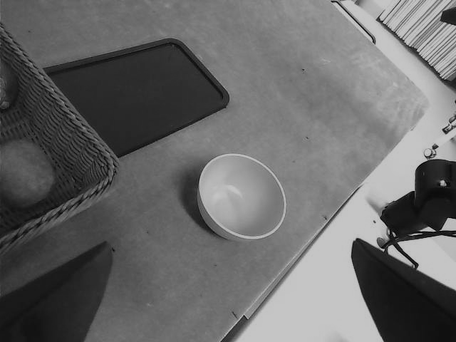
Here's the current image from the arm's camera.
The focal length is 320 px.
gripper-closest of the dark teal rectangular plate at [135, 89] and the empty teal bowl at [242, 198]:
the empty teal bowl
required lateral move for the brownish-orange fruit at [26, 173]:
left
